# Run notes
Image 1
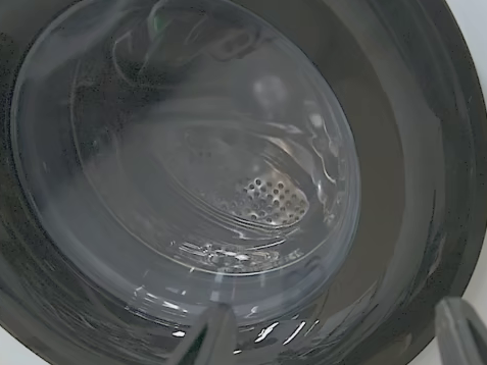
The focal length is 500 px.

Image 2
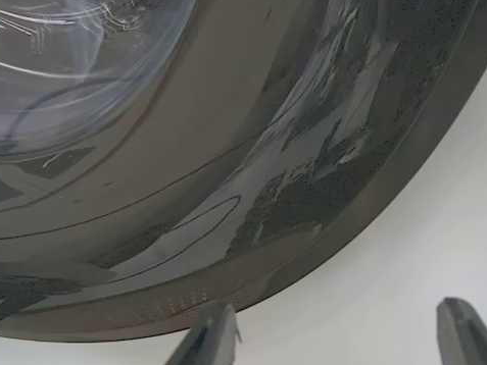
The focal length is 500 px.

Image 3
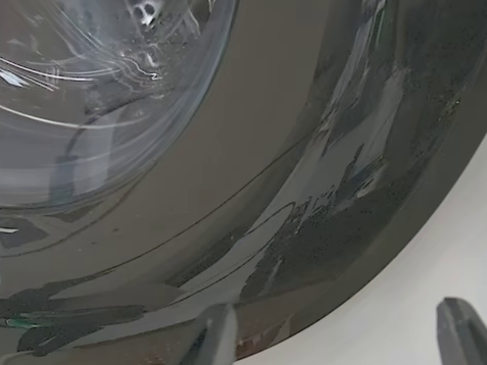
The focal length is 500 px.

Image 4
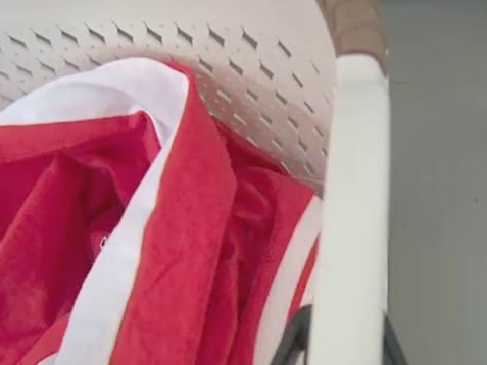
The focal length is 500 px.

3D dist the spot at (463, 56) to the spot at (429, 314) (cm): 12.7
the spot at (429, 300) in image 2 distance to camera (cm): 24.5
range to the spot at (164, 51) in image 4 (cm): 17.4
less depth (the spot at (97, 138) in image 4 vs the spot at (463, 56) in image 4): spot at (97, 138) in image 4
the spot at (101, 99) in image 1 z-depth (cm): 45.8
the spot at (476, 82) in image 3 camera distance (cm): 15.3
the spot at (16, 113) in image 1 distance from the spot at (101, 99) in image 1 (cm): 6.9
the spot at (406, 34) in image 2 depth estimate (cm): 15.2
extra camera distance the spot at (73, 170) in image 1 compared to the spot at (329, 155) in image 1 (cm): 10.0
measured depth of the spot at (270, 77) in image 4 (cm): 16.4
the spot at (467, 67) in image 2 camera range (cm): 15.5
